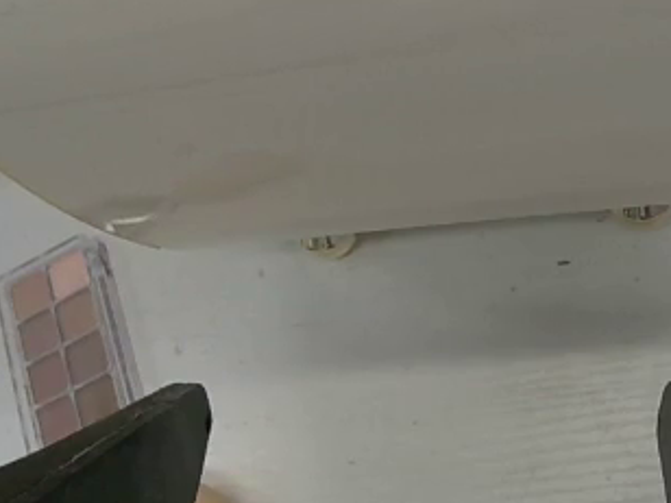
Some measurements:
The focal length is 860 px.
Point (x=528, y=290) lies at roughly 0.32 m from the camera.
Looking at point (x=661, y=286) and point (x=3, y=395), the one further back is point (x=3, y=395).
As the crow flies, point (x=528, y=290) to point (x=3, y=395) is 0.24 m.
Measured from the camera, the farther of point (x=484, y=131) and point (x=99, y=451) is point (x=484, y=131).
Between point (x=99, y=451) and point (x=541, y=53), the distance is 0.10 m.
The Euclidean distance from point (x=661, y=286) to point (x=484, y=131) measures 0.15 m.
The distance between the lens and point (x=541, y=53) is 0.15 m.
